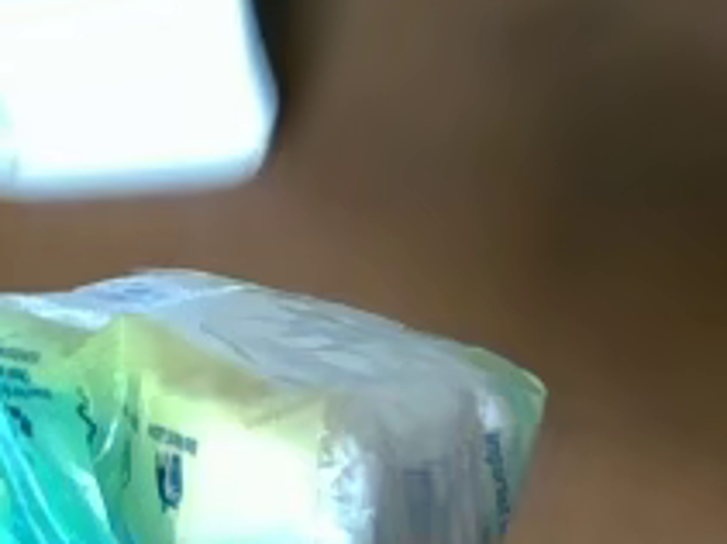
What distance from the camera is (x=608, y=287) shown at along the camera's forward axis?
0.927 ft

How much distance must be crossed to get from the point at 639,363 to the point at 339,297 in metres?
0.076

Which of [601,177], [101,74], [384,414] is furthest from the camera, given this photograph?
[601,177]

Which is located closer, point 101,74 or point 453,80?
point 101,74

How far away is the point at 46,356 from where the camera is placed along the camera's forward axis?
95mm

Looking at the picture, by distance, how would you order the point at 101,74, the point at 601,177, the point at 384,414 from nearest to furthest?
the point at 384,414
the point at 101,74
the point at 601,177

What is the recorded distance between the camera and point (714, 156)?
291mm

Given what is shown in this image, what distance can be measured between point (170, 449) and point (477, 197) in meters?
0.221

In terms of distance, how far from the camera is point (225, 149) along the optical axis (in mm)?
300

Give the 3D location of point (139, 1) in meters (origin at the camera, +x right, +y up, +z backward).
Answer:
(-0.051, 0.060, -0.254)

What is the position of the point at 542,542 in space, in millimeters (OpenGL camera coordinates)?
(42, -64, -264)

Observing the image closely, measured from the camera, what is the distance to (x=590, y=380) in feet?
0.903

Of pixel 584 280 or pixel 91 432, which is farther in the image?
pixel 584 280

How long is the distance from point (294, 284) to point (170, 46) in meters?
0.069

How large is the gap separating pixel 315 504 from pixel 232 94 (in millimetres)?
212

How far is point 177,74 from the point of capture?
0.881 ft

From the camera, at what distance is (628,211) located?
288 millimetres

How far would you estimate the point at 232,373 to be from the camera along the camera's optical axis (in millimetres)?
83

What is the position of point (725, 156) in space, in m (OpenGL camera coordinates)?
(0.090, 0.028, -0.290)

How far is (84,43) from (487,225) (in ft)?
0.358

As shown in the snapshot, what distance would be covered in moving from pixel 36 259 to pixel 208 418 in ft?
0.787

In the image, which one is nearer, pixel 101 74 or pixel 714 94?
pixel 101 74

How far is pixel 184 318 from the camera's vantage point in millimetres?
96
